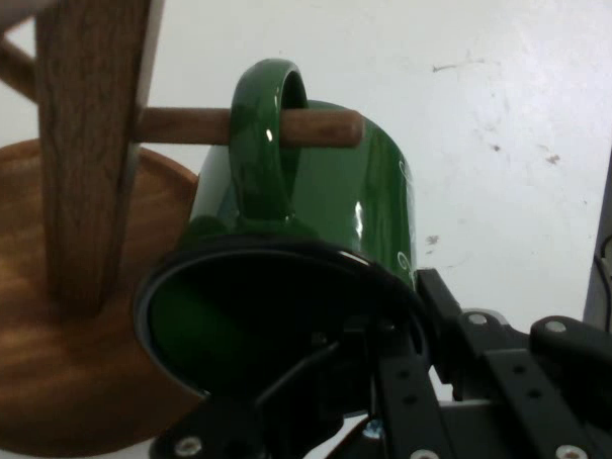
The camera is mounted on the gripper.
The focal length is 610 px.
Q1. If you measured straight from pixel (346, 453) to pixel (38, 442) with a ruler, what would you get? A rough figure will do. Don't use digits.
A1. Eighteen centimetres

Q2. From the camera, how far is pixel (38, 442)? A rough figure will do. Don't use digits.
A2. Twenty-four centimetres

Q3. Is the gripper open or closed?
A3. Mostly closed, at the mug's rim

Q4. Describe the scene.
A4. A glossy green mug with a dark rim hangs by its handle from a wooden peg on an upright post. The post stands on a round wooden base on a white, slightly marked surface. Black gripper parts with metal screws reach in from the bottom right, at the mug's rim.

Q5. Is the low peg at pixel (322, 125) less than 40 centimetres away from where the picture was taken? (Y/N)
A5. Y

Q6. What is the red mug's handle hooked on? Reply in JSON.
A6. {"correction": "the mug is green, not red", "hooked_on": "wooden peg"}

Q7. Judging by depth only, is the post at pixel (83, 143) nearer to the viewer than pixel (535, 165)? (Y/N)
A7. Y

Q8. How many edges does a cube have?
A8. Twelve

